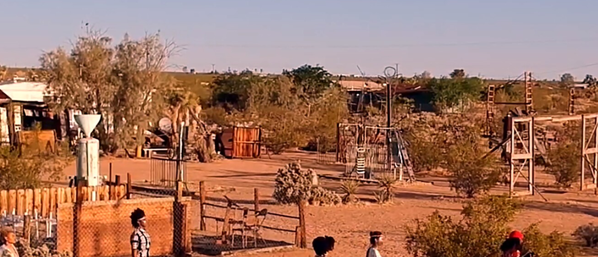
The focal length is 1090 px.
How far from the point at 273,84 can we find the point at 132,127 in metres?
26.0

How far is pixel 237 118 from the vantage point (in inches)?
2232

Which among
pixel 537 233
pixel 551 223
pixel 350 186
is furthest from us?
pixel 350 186

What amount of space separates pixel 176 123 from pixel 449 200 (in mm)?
18453

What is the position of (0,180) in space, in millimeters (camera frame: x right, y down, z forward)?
(-6296, 1134, 23893)

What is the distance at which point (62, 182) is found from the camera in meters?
29.9

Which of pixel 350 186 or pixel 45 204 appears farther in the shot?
pixel 350 186

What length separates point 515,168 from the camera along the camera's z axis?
3598cm

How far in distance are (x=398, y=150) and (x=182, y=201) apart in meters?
16.9

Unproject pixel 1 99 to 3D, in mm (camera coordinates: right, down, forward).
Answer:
(-10315, -988, 39439)

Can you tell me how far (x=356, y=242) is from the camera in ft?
67.3

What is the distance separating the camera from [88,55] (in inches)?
1733

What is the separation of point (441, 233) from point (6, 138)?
27.7 meters

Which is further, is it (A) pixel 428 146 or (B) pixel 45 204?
(A) pixel 428 146

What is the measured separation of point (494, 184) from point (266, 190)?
636 cm

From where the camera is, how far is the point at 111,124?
4412 centimetres

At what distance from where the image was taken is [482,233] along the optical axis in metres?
14.9

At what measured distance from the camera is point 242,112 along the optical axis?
6361 centimetres

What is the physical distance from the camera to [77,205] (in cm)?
1646

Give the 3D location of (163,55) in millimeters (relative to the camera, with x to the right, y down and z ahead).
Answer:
(-5375, -2920, 44587)

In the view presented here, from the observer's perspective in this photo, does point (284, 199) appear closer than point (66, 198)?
No

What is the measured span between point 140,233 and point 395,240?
8.75 m

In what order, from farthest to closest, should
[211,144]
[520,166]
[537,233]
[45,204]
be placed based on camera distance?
[211,144] > [520,166] > [45,204] > [537,233]
